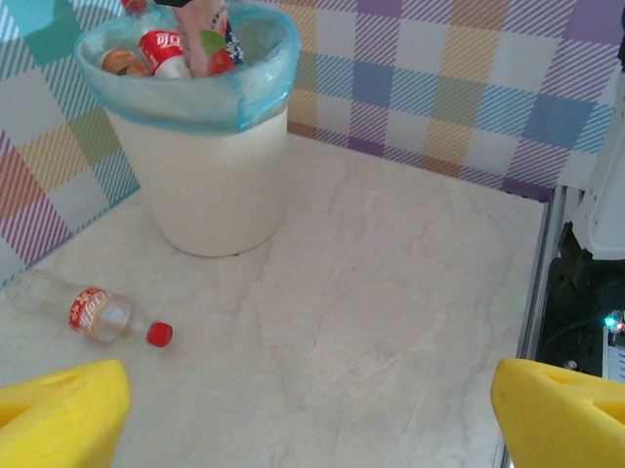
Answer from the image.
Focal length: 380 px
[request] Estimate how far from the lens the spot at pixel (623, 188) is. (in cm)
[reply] 37 centimetres or so.
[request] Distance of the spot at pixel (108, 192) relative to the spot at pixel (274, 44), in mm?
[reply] The distance is about 438 millimetres.
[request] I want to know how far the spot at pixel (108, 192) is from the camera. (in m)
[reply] About 0.73 metres from the camera.
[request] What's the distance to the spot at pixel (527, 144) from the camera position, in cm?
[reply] Roughly 72 centimetres.
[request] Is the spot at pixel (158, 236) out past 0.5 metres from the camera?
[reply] yes
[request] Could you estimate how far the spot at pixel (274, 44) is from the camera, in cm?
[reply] It's about 51 centimetres away.
